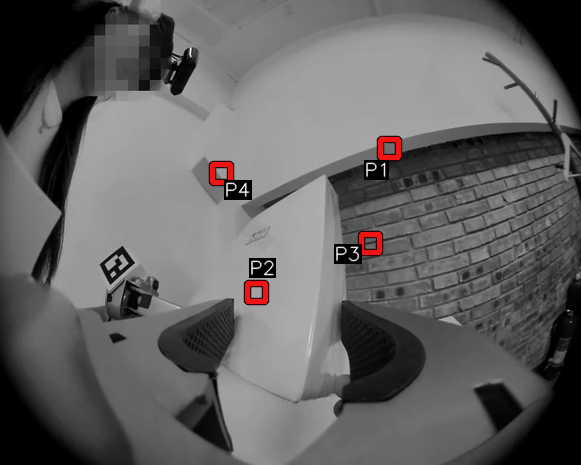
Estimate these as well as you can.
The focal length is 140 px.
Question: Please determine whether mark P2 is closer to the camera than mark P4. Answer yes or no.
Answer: Yes.

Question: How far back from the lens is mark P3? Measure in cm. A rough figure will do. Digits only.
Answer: 49

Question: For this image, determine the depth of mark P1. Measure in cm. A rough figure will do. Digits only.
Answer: 38

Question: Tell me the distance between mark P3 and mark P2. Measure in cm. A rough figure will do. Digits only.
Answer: 53

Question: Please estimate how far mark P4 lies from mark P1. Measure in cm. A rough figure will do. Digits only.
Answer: 73

